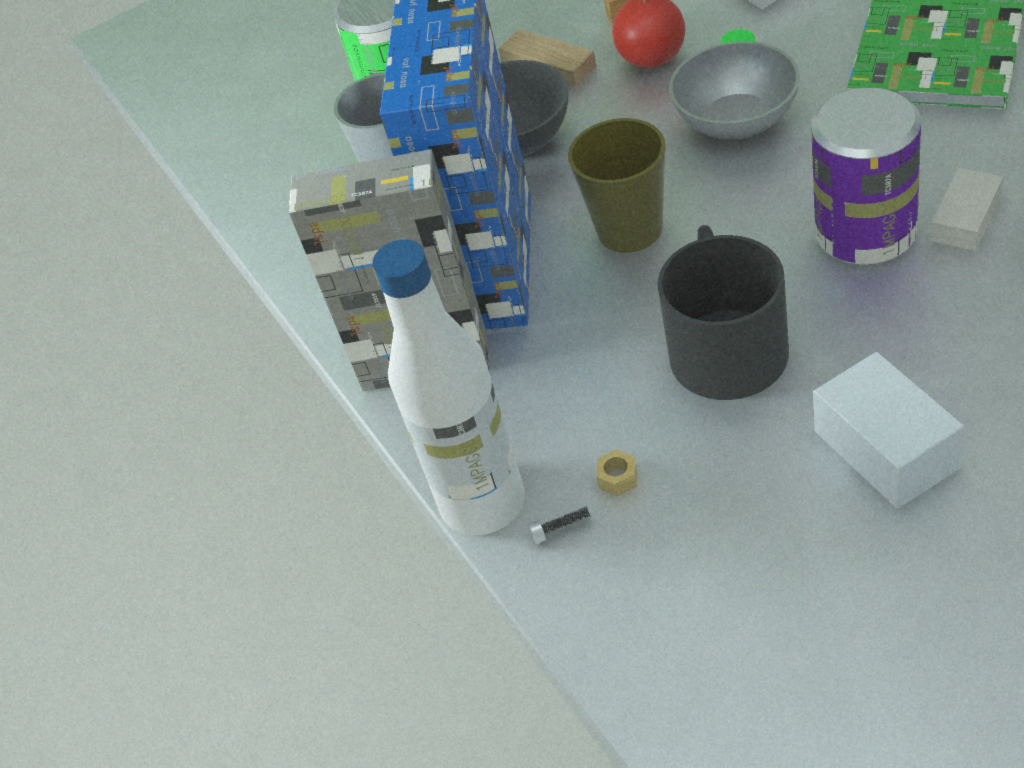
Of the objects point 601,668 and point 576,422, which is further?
point 576,422

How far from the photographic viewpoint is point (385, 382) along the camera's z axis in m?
1.04

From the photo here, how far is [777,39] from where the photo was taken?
1229 mm

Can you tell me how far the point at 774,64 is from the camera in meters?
1.16

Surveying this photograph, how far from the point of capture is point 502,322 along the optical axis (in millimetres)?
1058

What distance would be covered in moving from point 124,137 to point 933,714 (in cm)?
223.1

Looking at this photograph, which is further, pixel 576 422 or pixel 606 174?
pixel 606 174

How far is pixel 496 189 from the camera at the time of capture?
38.46 inches

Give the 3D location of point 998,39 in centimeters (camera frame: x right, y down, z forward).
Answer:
(39.8, -28.2, 115.4)

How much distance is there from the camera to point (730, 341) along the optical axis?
0.93 meters

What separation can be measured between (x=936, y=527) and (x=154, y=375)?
1611 millimetres

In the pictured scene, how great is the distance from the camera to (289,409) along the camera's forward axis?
2.15m

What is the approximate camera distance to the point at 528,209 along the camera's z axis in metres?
1.13

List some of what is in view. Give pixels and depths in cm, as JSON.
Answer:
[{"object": "cup", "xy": [628, 200], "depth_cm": 104.1}, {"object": "bolt", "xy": [556, 524], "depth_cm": 92.4}]

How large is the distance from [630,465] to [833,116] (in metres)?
0.28

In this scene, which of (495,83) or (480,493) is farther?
(495,83)

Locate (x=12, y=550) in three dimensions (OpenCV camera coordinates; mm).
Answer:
(-733, 244, 2070)

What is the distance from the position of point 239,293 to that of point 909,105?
5.083 feet
